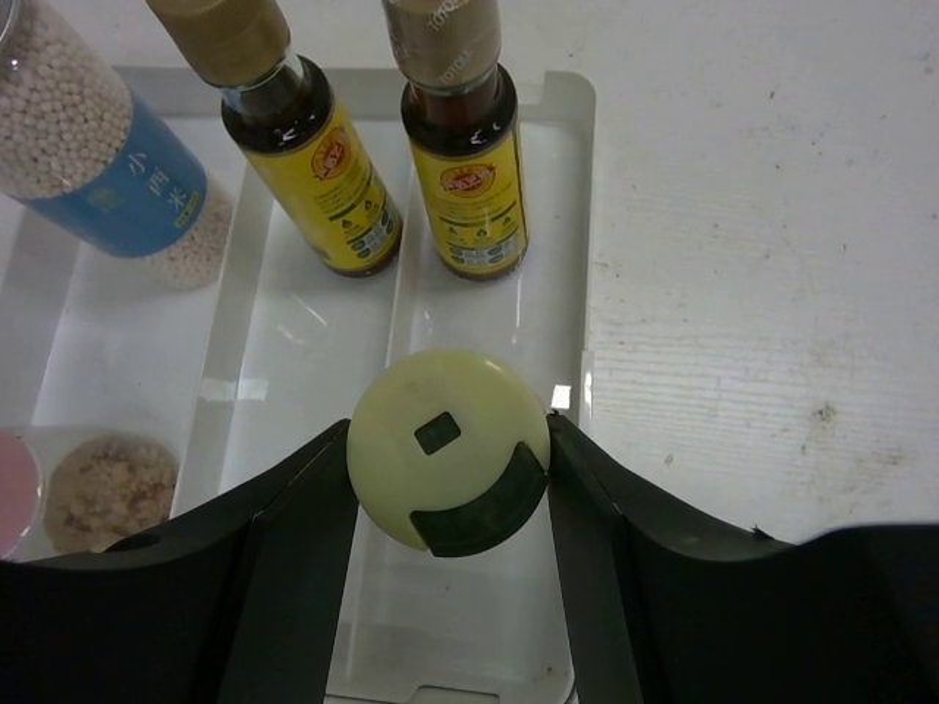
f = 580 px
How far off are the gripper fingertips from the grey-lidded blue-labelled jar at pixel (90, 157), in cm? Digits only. 16.0
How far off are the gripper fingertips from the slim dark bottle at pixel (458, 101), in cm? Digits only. 9.1
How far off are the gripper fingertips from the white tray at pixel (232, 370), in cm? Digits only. 16.7
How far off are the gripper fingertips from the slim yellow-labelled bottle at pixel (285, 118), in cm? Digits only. 10.9
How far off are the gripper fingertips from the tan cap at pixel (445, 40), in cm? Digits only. 9.7
